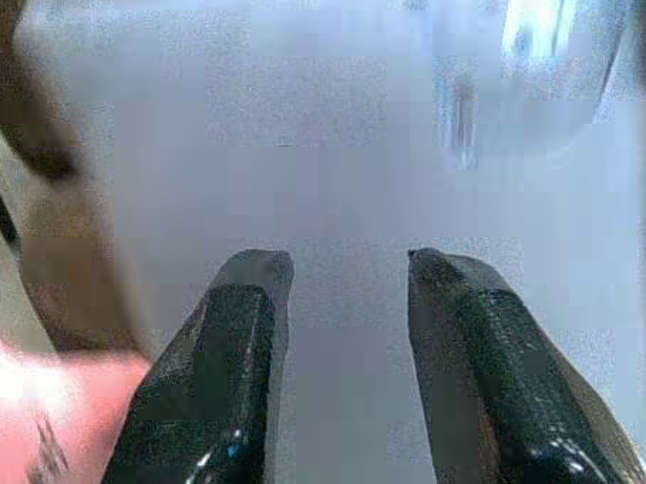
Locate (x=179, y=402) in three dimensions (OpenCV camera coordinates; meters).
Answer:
(-0.015, 0.017, 0.062)

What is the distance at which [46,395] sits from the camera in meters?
0.38

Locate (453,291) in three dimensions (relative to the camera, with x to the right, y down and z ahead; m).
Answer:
(0.017, 0.007, 0.078)

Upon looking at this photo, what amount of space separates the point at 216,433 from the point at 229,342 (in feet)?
0.04

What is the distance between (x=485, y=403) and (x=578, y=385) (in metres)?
0.01

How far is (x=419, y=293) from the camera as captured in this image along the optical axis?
0.311 ft

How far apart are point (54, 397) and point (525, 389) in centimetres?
38.2

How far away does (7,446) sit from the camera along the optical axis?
37.2cm

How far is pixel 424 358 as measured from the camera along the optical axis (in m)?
0.09

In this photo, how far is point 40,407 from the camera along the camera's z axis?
1.230 ft

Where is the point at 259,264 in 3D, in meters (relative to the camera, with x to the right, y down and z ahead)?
(-0.009, 0.003, 0.083)

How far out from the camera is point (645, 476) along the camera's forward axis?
60 mm

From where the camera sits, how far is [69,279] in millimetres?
455

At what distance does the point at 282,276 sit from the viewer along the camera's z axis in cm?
8.2

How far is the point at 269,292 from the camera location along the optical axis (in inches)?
2.99

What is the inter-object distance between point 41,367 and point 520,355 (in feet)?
1.34
